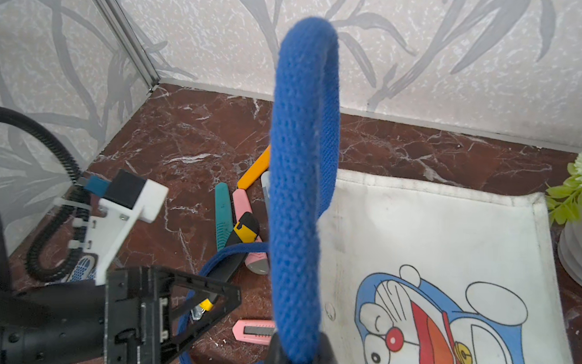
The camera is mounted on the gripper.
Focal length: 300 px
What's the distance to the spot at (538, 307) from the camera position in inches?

~14.4 in.

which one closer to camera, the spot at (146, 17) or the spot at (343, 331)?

The spot at (343, 331).

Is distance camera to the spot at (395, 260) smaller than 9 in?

No.

